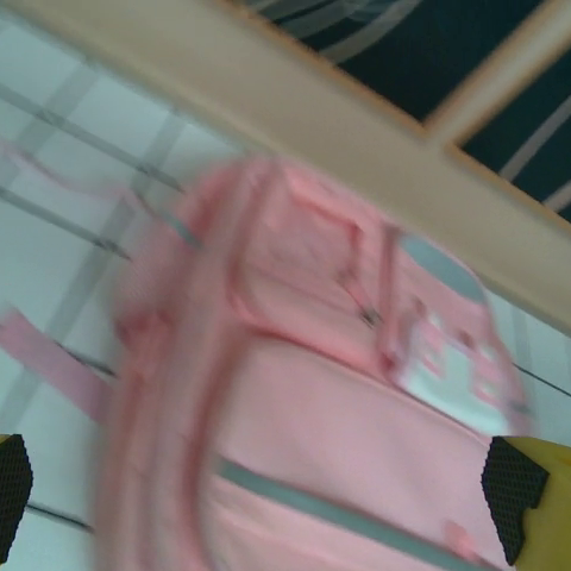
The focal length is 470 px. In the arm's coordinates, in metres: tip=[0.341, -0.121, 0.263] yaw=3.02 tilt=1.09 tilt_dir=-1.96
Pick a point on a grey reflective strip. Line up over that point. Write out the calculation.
Grey reflective strip: pixel (237, 475)
Spot straight below the gripper: (65, 539)
Offset right in the picture: about 0.065 m
Offset up in the picture: about 0.027 m
Picture right, in the arm's axes = (cos(yaw), sin(yaw)) = (cos(3.02), sin(3.02)) = (-0.993, 0.121)
Picture up, in the arm's axes = (-sin(yaw), cos(yaw)) = (-0.121, -0.993)
Move = offset right * picture right + offset up * picture up = 0.065 * (-0.993, 0.121) + 0.027 * (-0.121, -0.993) = (-0.068, -0.019) m
Goal = tip + move = (0.341, -0.121) + (-0.068, -0.019) = (0.273, -0.140) m
Distance to move = sqrt((-0.068)^2 + (-0.019)^2) = 0.071 m
Lined up to begin with (within 0.02 m)? 0.071 >= 0.02, so no
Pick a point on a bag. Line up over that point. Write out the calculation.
Bag: pixel (314, 395)
Spot straight below the gripper: (65, 539)
Offset right in the picture: about 0.116 m
Offset up in the picture: about 0.078 m
Picture right, in the arm's axes = (cos(yaw), sin(yaw)) = (cos(3.02), sin(3.02)) = (-0.993, 0.121)
Picture up, in the arm's axes = (-sin(yaw), cos(yaw)) = (-0.121, -0.993)
Move = offset right * picture right + offset up * picture up = 0.116 * (-0.993, 0.121) + 0.078 * (-0.121, -0.993) = (-0.125, -0.063) m
Goal = tip + move = (0.341, -0.121) + (-0.125, -0.063) = (0.216, -0.184) m
Distance to move = sqrt((-0.125)^2 + (-0.063)^2) = 0.140 m
Lined up to begin with (within 0.02 m)? 0.140 >= 0.02, so no
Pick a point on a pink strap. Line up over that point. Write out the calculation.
Pink strap: pixel (16, 333)
Spot straight below the gripper: (65, 539)
Offset right in the picture: about -0.060 m
Offset up in the picture: about 0.127 m
Picture right, in the arm's axes = (cos(yaw), sin(yaw)) = (cos(3.02), sin(3.02)) = (-0.993, 0.121)
Picture up, in the arm's axes = (-sin(yaw), cos(yaw)) = (-0.121, -0.993)
Move = offset right * picture right + offset up * picture up = -0.060 * (-0.993, 0.121) + 0.127 * (-0.121, -0.993) = (0.044, -0.133) m
Goal = tip + move = (0.341, -0.121) + (0.044, -0.133) = (0.385, -0.254) m
Distance to move = sqrt(0.044^2 + (-0.133)^2) = 0.140 m
Lined up to begin with (within 0.02 m)? 0.140 >= 0.02, so no
